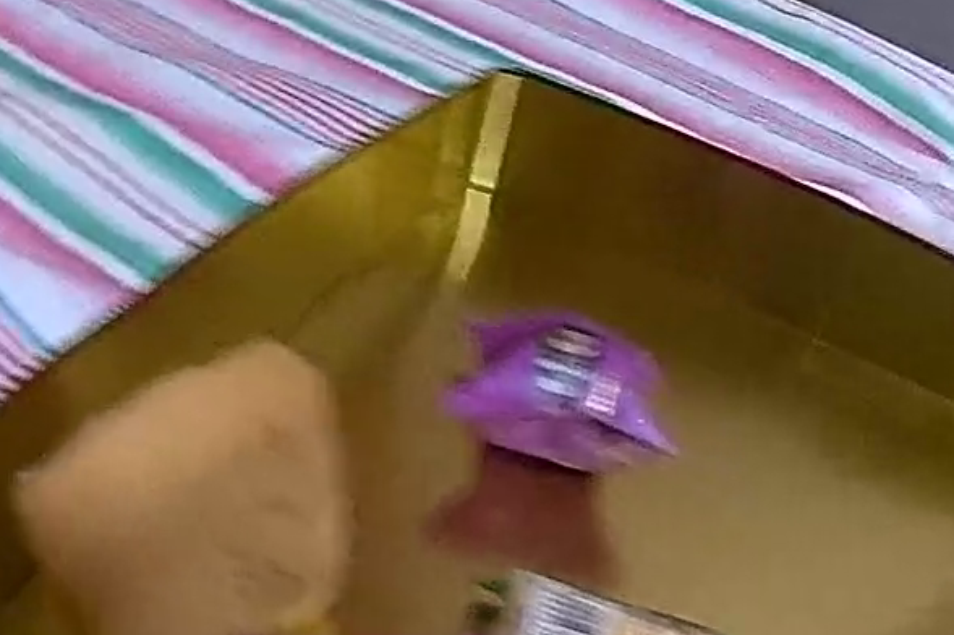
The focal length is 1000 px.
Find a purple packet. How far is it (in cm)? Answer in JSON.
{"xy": [556, 384], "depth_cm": 24.7}
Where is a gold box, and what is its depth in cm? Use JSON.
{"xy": [925, 494], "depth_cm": 30.6}
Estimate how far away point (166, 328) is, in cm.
21.4
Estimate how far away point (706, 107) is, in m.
0.465
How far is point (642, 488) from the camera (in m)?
0.276
